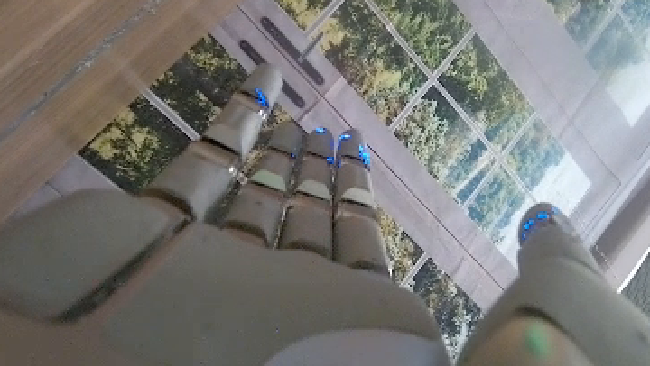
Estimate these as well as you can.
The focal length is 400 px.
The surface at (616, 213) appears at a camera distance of 31 inches.
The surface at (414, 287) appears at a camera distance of 29 inches.
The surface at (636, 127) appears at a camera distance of 31 inches.
